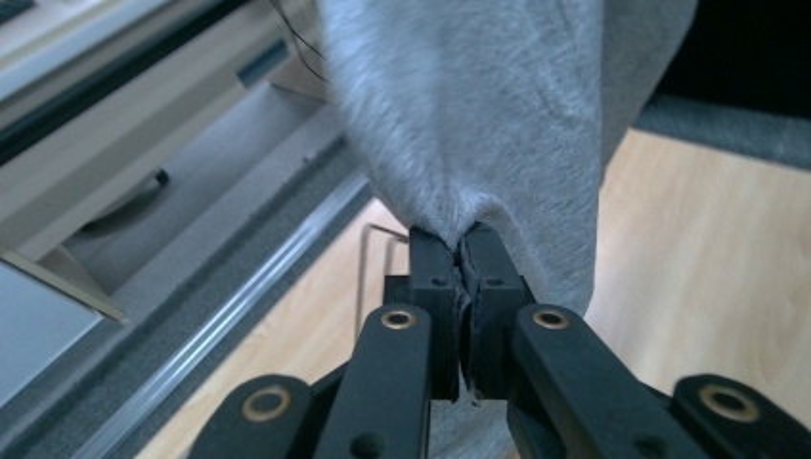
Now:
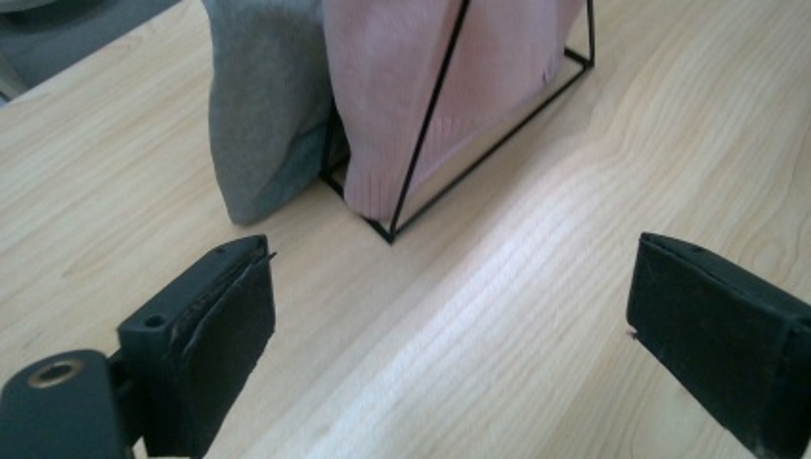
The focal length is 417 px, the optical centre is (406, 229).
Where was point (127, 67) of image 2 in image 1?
[259, 364]
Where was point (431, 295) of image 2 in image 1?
out of view
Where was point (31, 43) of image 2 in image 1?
[101, 246]
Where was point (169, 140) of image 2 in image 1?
hidden
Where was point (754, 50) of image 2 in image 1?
[694, 301]
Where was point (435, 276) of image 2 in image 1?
out of view
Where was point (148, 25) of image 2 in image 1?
[265, 323]
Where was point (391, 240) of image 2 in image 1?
out of view
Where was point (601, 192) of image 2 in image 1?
hidden
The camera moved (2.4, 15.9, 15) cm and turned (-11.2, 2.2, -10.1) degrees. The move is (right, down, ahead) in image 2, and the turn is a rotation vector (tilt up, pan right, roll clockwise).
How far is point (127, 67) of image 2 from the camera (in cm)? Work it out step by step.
Match in image 1: (259, 364)
Lens distortion: small
With the camera's turn undone = (259, 364) rotated by (11.2, -2.2, 10.1) degrees = (233, 252)
Parallax in y = 252 - 67 = 185 px
Pixels from centre = 252 - 229 = 23 px
Depth = (focal length * move down - pixels from centre * move ahead) / parallax = (417 * 15.9 - 23 * 15) / 185 = (6630.3 - 345) / 185 = 6285.3 / 185 = 34.0 cm
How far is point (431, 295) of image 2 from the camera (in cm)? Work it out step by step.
Match in image 1: out of view, so can't triangulate
Depth by eye ≈ 22.2 cm
